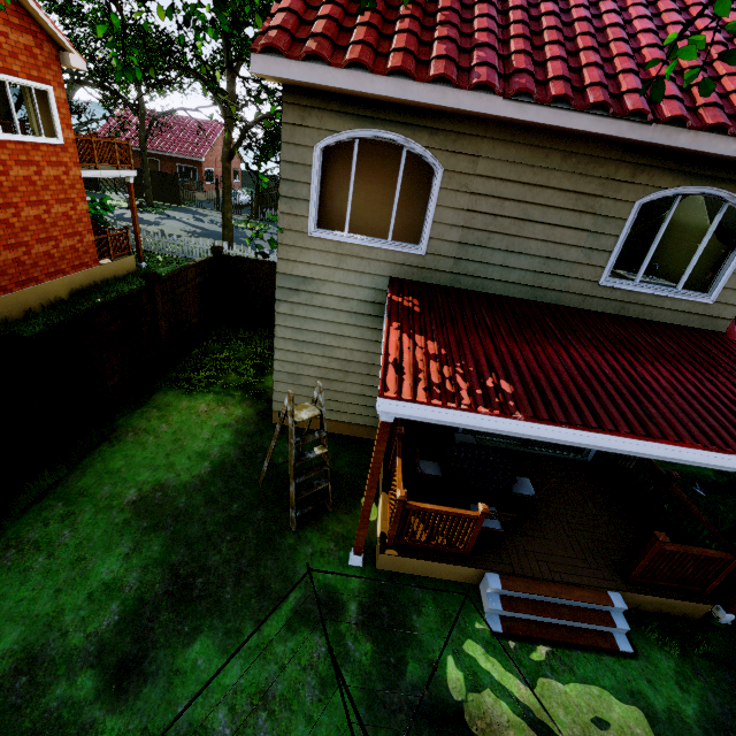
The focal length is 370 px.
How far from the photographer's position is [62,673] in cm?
396

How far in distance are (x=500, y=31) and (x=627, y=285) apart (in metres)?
4.41

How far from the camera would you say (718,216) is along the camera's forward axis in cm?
573

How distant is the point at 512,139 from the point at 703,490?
8725 mm

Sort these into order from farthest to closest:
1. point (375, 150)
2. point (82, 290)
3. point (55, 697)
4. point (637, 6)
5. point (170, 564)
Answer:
point (82, 290), point (375, 150), point (637, 6), point (170, 564), point (55, 697)

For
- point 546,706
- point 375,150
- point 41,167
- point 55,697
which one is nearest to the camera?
point 55,697

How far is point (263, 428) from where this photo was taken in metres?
7.94

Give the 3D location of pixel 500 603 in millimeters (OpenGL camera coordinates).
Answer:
(1867, -3305, -5172)

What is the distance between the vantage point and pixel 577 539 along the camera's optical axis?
20.0 feet

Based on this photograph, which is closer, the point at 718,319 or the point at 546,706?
the point at 546,706

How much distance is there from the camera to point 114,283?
550 inches

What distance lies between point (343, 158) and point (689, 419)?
7.93 m

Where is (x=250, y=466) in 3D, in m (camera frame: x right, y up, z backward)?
(-2.22, -1.85, -6.94)

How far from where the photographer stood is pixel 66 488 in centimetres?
594

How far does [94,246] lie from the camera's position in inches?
503

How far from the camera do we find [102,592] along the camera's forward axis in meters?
4.70

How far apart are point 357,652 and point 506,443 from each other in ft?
16.6

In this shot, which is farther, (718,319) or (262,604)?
(718,319)

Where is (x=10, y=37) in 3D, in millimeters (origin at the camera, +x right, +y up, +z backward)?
(-8778, 8128, -9047)

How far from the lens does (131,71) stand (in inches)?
218

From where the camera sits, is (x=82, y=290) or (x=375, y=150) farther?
(x=82, y=290)

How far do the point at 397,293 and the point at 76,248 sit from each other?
12.0 meters

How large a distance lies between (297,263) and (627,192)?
534cm
